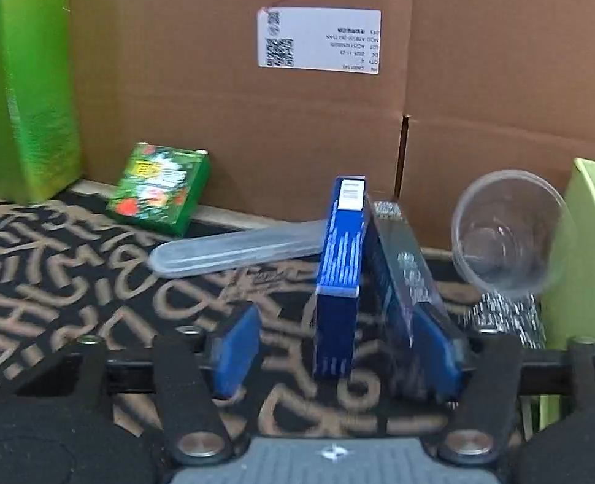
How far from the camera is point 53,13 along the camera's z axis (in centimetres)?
29.6

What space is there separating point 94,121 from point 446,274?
1.017 ft

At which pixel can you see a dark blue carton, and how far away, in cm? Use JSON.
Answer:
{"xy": [337, 295], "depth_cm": 19.0}

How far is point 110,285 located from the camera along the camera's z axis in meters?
0.268

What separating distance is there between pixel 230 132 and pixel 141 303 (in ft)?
0.461

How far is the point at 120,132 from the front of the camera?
35.6 cm

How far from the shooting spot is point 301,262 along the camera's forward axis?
0.298m

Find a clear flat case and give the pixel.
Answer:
[243, 248]

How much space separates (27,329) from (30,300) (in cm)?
2.6

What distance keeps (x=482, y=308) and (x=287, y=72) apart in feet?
0.627

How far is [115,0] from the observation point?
0.966 ft

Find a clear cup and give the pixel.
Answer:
(508, 232)

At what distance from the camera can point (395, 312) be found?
0.685 feet

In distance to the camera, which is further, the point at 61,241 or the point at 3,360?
the point at 61,241

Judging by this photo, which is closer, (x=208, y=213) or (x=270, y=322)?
(x=270, y=322)

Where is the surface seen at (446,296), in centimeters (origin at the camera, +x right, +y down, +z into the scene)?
(9.1, 3.5, 27.0)

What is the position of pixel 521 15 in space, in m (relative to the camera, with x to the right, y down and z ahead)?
(0.131, -0.132, 0.222)

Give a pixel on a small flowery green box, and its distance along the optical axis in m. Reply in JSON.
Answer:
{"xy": [156, 190], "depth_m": 0.324}

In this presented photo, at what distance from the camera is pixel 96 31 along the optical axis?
31.3cm

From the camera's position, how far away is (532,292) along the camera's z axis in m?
0.214

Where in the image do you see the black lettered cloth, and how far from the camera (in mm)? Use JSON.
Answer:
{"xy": [34, 277], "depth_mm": 267}

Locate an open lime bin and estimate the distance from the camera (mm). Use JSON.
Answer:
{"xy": [586, 277], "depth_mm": 174}

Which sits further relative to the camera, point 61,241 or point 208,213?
point 208,213
